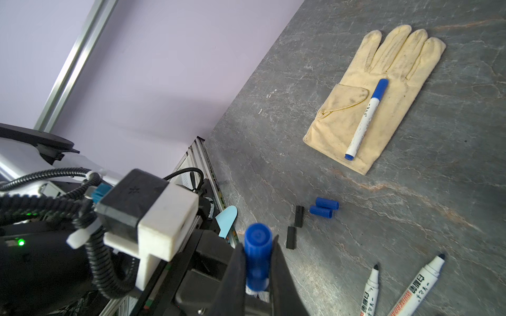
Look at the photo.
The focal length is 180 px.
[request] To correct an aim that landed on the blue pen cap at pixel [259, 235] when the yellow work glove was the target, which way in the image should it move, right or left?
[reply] right
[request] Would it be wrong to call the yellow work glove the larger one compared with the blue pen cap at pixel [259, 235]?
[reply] no
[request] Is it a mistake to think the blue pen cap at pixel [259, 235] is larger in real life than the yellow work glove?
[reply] yes
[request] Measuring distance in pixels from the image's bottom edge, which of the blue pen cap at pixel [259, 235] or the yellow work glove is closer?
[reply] the blue pen cap
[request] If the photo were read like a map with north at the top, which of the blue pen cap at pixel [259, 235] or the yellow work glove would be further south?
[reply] the blue pen cap
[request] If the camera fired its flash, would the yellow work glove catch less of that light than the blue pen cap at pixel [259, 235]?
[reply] yes
